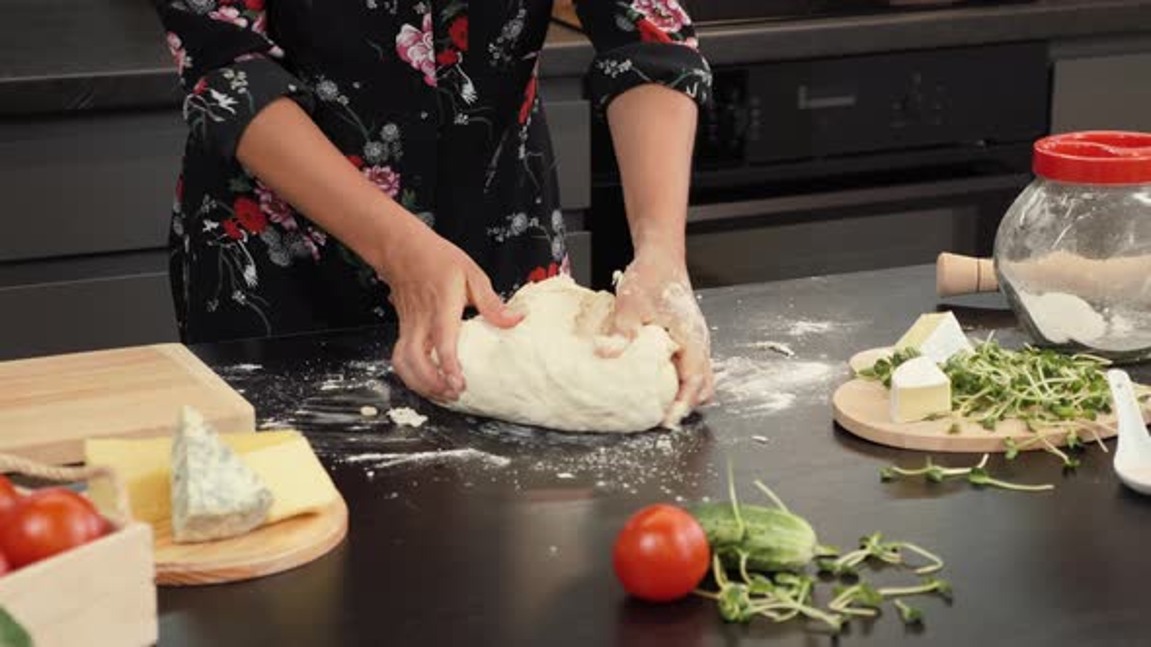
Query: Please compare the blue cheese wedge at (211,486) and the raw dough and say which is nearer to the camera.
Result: The blue cheese wedge.
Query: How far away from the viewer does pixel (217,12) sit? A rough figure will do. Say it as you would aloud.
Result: Two hundred eighty-four centimetres.
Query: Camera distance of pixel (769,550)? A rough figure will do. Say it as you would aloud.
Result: Two hundred twenty-one centimetres.
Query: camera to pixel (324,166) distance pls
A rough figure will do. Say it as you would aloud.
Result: Two hundred eighty centimetres.
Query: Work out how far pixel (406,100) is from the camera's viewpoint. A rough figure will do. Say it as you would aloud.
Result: Three hundred five centimetres.
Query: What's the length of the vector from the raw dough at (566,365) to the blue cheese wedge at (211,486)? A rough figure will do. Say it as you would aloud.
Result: Forty-seven centimetres.
